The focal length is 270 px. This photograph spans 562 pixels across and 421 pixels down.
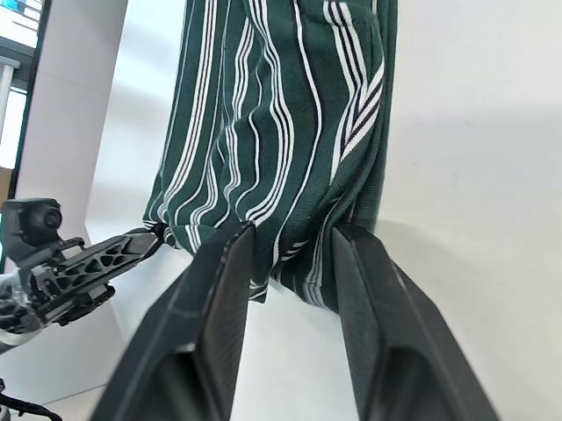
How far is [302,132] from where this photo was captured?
0.372ft

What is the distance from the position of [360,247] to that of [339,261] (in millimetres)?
12

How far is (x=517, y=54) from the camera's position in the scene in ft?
0.233

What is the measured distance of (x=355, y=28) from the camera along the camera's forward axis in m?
0.098

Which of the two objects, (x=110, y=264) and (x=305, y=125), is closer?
(x=305, y=125)

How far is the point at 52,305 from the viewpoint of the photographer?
20.4cm

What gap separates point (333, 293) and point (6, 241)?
0.899ft

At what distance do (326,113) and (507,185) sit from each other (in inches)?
2.54

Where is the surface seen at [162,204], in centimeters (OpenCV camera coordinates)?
(-10.7, -1.4, 23.3)

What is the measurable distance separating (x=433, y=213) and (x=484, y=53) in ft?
0.159

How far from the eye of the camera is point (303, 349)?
111 mm

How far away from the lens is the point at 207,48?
212mm

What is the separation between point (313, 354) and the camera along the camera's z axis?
10.8cm

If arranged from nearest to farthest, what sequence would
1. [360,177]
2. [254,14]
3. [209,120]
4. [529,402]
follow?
[529,402]
[360,177]
[254,14]
[209,120]

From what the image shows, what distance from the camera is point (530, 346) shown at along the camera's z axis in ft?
0.212

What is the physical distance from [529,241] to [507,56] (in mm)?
51

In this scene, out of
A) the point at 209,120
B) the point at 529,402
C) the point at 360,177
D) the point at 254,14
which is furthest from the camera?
the point at 209,120

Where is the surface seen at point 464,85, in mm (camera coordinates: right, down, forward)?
(55, -41, 81)

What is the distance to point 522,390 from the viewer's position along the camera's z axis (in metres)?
0.065

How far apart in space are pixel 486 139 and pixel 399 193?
27 mm

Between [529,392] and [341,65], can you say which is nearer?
[529,392]

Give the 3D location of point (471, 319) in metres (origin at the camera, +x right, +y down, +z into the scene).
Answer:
(0.052, 0.027, 0.074)

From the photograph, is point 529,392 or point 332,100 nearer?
point 529,392
